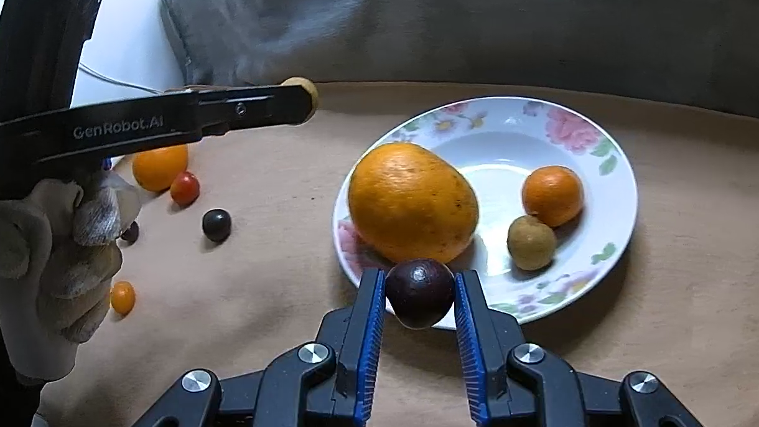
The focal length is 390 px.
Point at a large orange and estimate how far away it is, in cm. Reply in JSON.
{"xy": [414, 207], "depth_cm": 17.9}
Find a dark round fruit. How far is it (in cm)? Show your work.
Pixel: (417, 286)
Opposite edges: (419, 259), (419, 328)
Span in pixels = 328 - 259 = 69 px
True span ≈ 2.2 cm
Depth = focal length × true span / span in pixels = 390 × 2.2 / 69 = 12.4 cm
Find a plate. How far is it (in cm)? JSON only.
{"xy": [497, 139], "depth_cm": 27.0}
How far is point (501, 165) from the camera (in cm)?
26.2
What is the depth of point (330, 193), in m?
0.293
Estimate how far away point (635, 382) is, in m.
0.063
